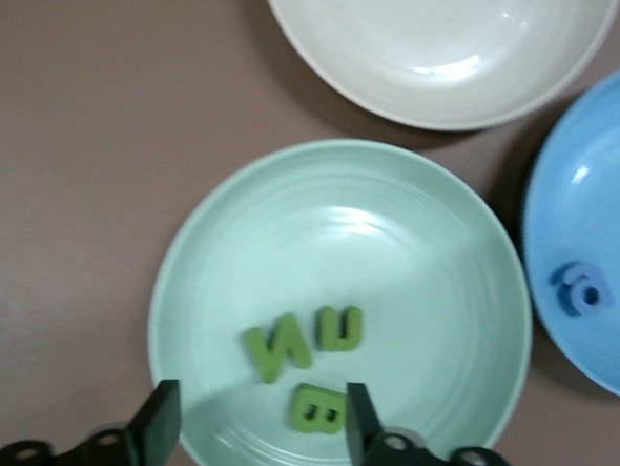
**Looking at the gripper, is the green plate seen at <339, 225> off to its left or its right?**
Horizontally, the green plate seen at <339, 225> is offset from the gripper to the right.

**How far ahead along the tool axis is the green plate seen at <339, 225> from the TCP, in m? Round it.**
The forward offset of the green plate seen at <339, 225> from the gripper's fingertips along the gripper's pointing direction is 0.07 m.

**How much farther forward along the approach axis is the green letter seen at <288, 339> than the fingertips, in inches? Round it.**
The gripper's remaining advance to be level with the green letter seen at <288, 339> is 2 in.

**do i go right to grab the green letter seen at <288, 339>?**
Yes.

